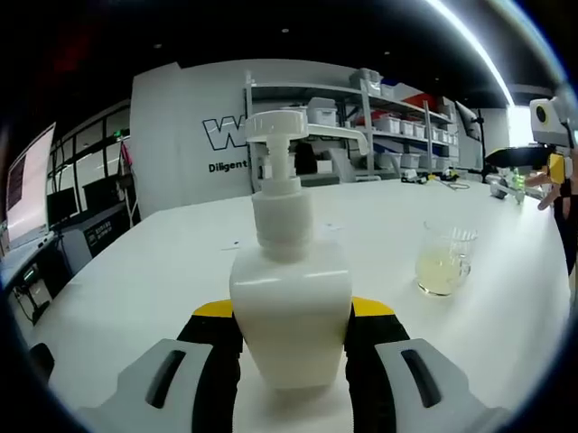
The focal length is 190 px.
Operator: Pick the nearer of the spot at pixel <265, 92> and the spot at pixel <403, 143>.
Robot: spot at pixel <265, 92>
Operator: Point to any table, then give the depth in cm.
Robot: <163, 271>, 30 centimetres
